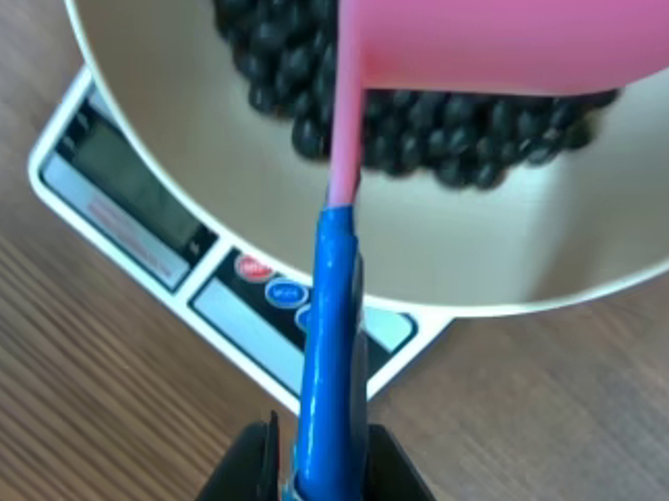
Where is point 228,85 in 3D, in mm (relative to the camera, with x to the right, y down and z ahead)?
(-30, -46, 185)

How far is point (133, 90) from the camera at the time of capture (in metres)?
0.150

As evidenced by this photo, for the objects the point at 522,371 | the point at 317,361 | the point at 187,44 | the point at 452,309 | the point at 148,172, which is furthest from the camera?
the point at 522,371

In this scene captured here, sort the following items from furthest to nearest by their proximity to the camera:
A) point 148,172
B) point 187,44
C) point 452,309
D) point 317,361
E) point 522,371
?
point 522,371, point 148,172, point 187,44, point 452,309, point 317,361

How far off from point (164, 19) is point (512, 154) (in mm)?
100

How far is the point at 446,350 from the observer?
26.0 centimetres

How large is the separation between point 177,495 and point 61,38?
0.643 feet

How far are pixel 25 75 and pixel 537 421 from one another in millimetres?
238

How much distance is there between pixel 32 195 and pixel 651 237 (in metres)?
0.225

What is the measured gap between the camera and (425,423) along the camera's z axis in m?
0.269

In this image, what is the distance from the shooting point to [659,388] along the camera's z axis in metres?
0.253

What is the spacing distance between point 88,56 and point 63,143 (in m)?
0.107

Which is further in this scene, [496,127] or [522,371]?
[522,371]

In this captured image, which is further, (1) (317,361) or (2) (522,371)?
(2) (522,371)

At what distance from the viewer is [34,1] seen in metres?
0.244

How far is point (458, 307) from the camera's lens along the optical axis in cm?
14.6

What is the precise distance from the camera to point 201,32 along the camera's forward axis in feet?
0.587

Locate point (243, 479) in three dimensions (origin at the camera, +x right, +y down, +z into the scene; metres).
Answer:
(-0.010, 0.025, 0.075)

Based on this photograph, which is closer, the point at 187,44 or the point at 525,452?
the point at 187,44

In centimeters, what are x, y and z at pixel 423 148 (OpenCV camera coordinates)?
(2.5, -2.9, 18.5)

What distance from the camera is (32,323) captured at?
0.282m

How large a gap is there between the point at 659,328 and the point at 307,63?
16.2 cm

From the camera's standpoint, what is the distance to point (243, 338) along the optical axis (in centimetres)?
25.0
